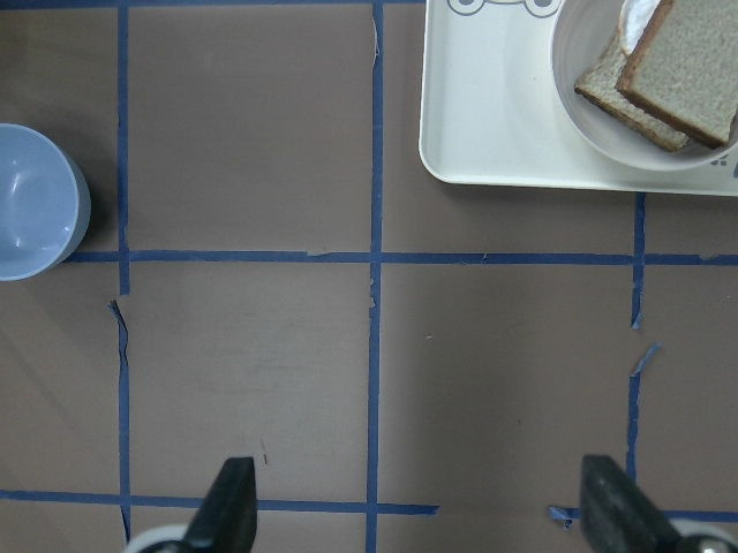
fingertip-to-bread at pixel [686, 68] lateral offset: right 24.4 cm
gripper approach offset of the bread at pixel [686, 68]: 30.4 cm
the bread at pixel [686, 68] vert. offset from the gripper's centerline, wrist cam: up 19.8 cm
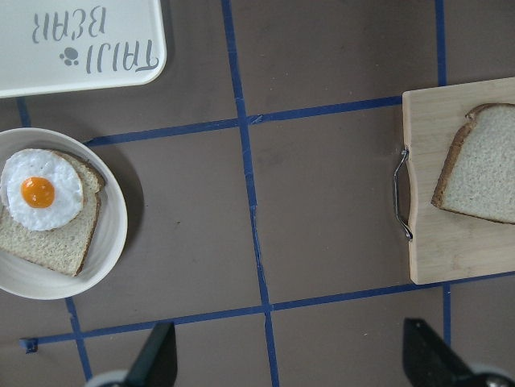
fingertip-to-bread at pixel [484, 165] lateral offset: right 24.6 cm
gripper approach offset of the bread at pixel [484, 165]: 27.9 cm
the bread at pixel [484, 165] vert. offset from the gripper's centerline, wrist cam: up 5.9 cm
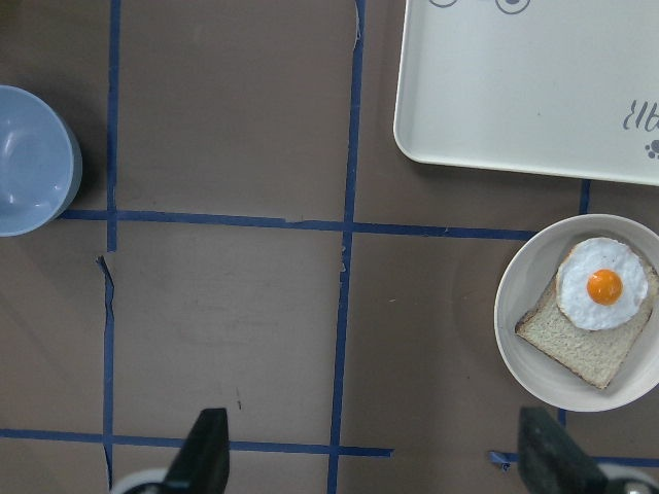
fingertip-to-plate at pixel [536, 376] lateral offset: right 19.4 cm
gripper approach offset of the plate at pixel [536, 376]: 32.0 cm
